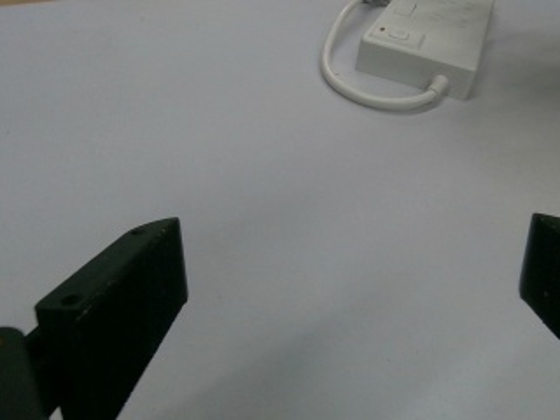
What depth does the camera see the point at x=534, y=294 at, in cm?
8.3 centimetres.

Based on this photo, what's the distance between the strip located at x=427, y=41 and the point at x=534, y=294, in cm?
24.7 centimetres.

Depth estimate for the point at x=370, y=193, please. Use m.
0.205 metres.

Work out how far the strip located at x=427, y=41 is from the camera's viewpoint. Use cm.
27.6 centimetres.

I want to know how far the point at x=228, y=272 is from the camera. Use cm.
17.2 centimetres.

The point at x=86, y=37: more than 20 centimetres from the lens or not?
Yes.

